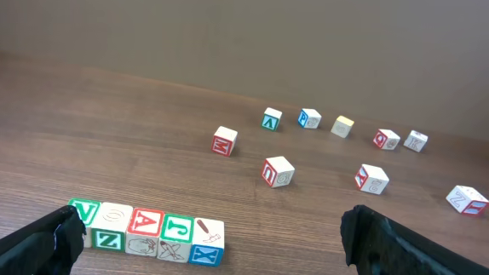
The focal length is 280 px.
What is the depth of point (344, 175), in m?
0.433
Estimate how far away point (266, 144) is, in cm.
46.8
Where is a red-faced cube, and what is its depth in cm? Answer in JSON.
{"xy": [225, 138], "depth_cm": 40.7}
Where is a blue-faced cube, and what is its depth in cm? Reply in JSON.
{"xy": [310, 117], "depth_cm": 53.5}
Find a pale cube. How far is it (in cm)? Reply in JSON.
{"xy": [371, 178], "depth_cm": 39.2}
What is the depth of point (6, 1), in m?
0.545
